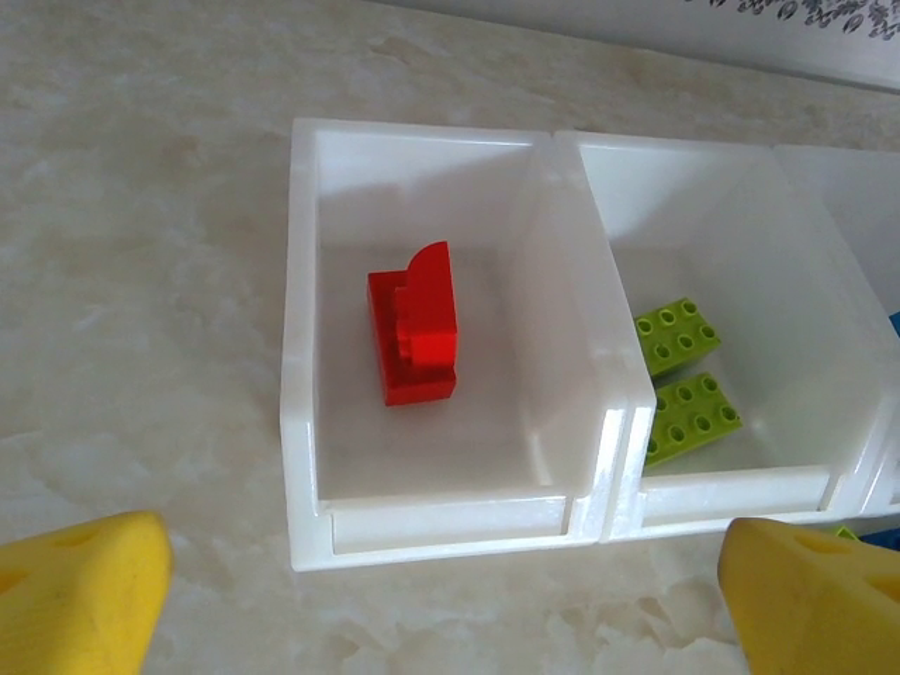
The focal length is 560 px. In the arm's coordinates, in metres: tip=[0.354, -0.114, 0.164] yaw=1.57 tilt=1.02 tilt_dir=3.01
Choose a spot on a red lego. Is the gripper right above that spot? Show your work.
Red lego: pixel (411, 301)
Going straight down, the gripper lands at: (367, 620)
Offset right in the image ~ 0.005 m
Offset up in the image ~ 0.116 m
Image right, in the arm's axes = (cos(yaw), sin(yaw)) = (cos(1.57), sin(1.57)) = (0.001, 1.000)
Image up, in the arm's axes = (-sin(yaw), cos(yaw)) = (-1.000, 0.001)
Move = offset right * image right + offset up * image up = 0.005 * (0.001, 1.000) + 0.116 * (-1.000, 0.001) = (-0.116, 0.005) m
Target = tip + move = (0.354, -0.114) + (-0.116, 0.005) = (0.238, -0.109) m
Distance to move = sqrt((-0.116)**2 + 0.005**2) = 0.116 m
Lined up (within 0.02 m)? 0.116 >= 0.02, so no
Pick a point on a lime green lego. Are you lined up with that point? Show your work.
Lime green lego: pixel (677, 336)
Going straight down, the gripper lands at: (367, 620)
Offset right in the image ~ 0.146 m
Offset up in the image ~ 0.132 m
Image right, in the arm's axes = (cos(yaw), sin(yaw)) = (cos(1.57), sin(1.57)) = (0.001, 1.000)
Image up, in the arm's axes = (-sin(yaw), cos(yaw)) = (-1.000, 0.001)
Move = offset right * image right + offset up * image up = 0.146 * (0.001, 1.000) + 0.132 * (-1.000, 0.001) = (-0.132, 0.146) m
Target = tip + move = (0.354, -0.114) + (-0.132, 0.146) = (0.222, 0.032) m
Distance to move = sqrt((-0.132)**2 + 0.146**2) = 0.197 m
Lined up (within 0.02 m)? 0.197 >= 0.02, so no
